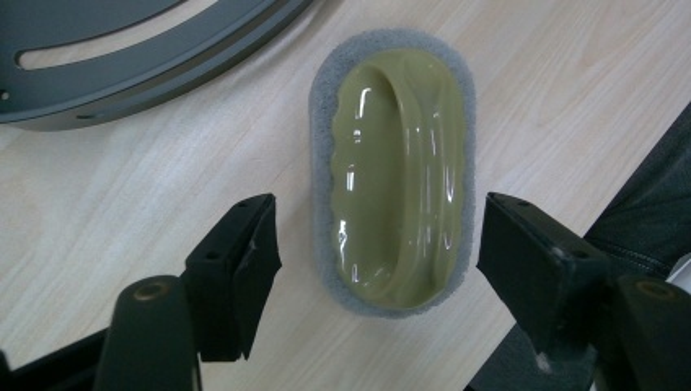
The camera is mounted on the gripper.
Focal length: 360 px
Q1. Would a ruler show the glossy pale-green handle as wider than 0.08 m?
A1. No

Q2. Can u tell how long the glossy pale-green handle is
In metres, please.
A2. Approximately 0.108 m.

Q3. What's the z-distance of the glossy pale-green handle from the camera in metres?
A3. Estimated at 0.143 m.

